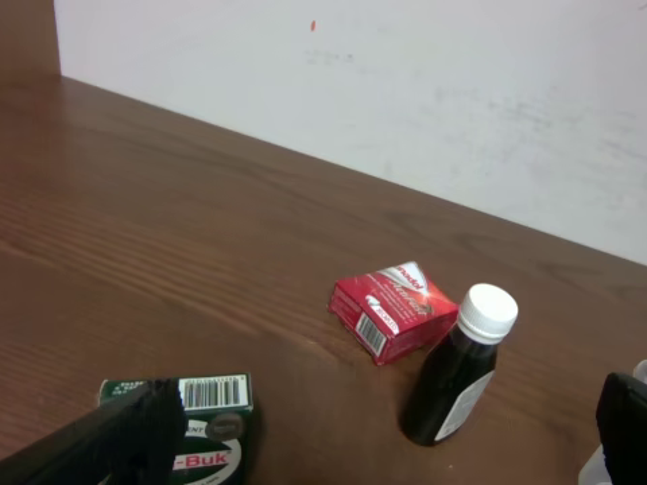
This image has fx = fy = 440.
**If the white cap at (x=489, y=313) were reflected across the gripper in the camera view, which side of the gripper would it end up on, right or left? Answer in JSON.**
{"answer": "left"}

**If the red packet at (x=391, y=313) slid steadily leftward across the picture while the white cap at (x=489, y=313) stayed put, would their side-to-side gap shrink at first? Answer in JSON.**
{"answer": "no"}

